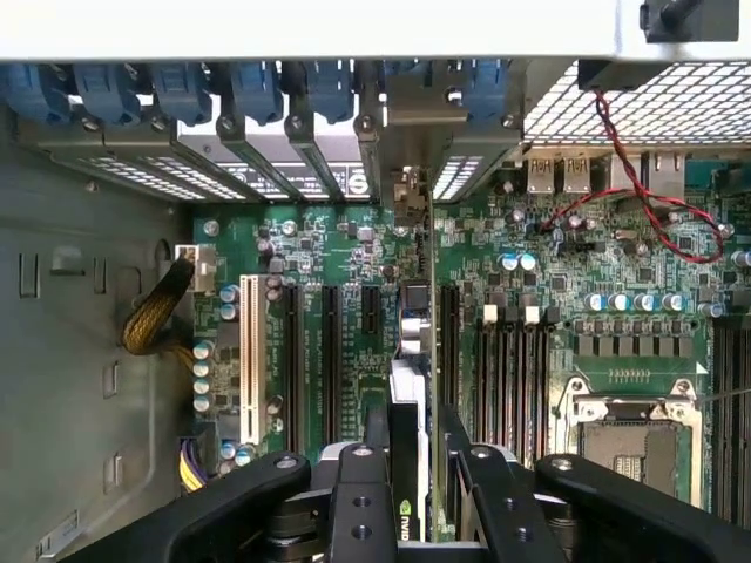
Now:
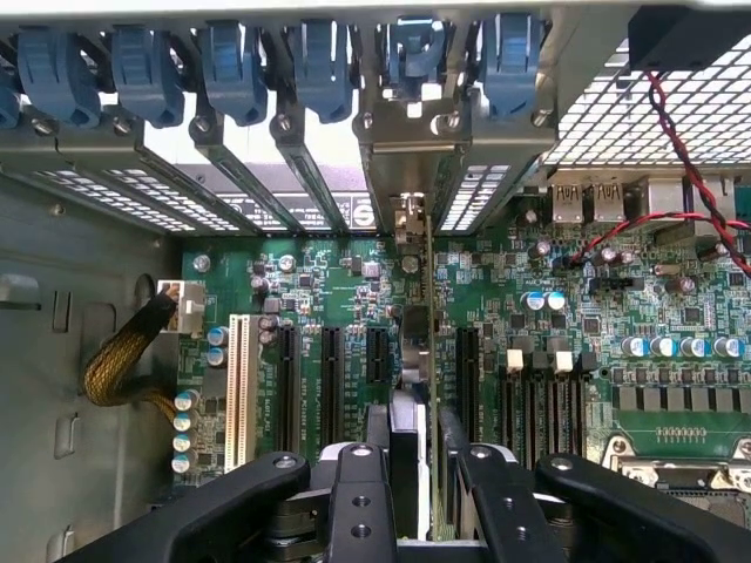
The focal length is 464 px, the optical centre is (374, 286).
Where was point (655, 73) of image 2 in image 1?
[598, 91]
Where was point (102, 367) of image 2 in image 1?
[139, 323]
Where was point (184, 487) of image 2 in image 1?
[205, 423]
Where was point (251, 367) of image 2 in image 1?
[260, 321]
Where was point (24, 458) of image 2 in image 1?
[82, 397]
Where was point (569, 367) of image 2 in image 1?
[536, 320]
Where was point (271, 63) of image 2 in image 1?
[286, 71]
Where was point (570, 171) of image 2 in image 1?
[543, 149]
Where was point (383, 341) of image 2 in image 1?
[376, 297]
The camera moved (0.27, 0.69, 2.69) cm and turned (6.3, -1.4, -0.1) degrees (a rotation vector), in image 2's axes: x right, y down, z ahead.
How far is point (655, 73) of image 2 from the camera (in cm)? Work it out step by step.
Match in image 1: (598, 91)
Lens distortion: small
With the camera's turn undone = (598, 91) rotated by (-6.3, 1.4, 0.1) degrees = (603, 147)
Parallax in y = 147 − 73 = 74 px
Pixels from centre = 147 − 286 = -139 px
Depth = (focal length × move down − pixels from centre × move ahead) ÷ parallax = (464 × 0.69 − (-139) × 2.69) ÷ 74 = (320.16 − (-373.91)) ÷ 74 = 694.07 ÷ 74 = 9.4 cm
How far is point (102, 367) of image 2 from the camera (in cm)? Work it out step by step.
Match in image 1: (139, 323)
Lens distortion: small
With the camera's turn undone = (139, 323) rotated by (-6.3, 1.4, 0.1) degrees = (150, 374)
Parallax in x = 150 − 102 = 48 px
Pixels from centre = 150 − 374 = -224 px
Depth = (focal length × move right − pixels from centre × move ahead) ÷ parallax = (464 × 0.27 − (-224) × 2.69) ÷ 48 = (125.28 − (-602.56)) ÷ 48 = 727.84 ÷ 48 = 15.2 cm
